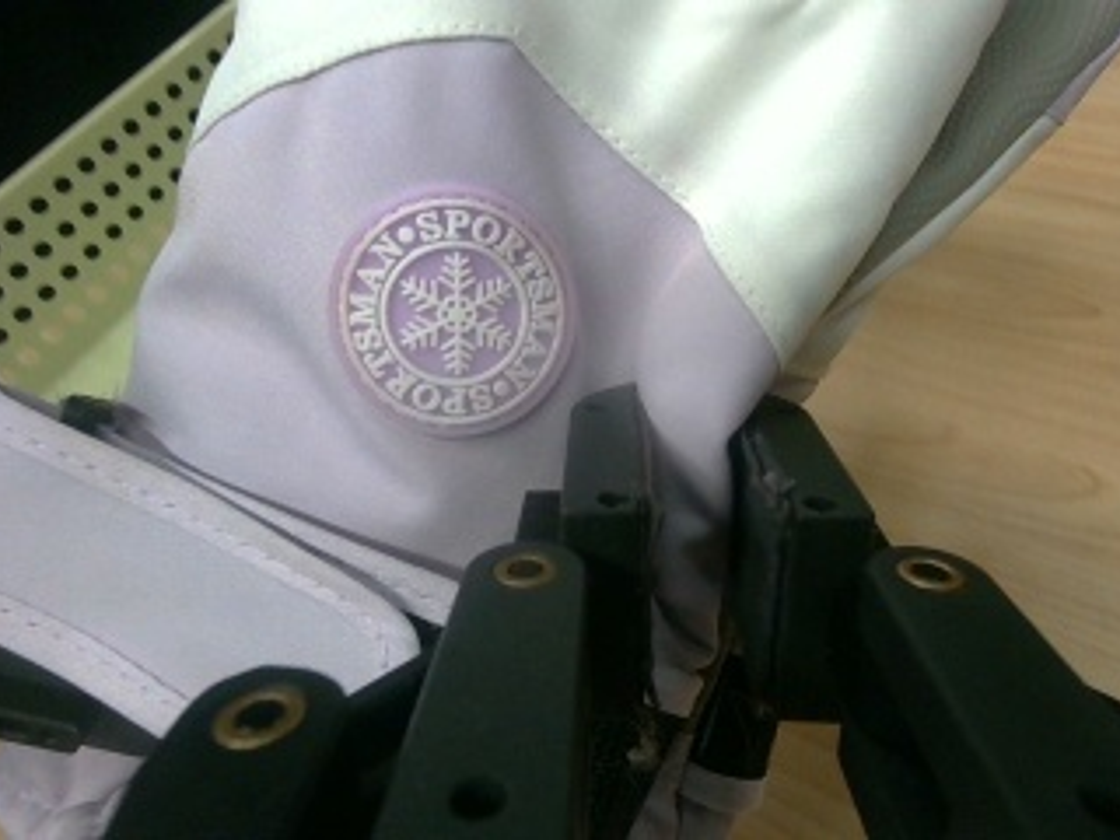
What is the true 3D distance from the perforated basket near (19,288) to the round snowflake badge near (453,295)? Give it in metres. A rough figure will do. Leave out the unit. 0.39
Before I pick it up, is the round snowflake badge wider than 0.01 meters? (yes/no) yes
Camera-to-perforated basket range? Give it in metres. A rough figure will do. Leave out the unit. 0.37
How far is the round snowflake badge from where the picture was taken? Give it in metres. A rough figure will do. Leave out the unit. 0.09
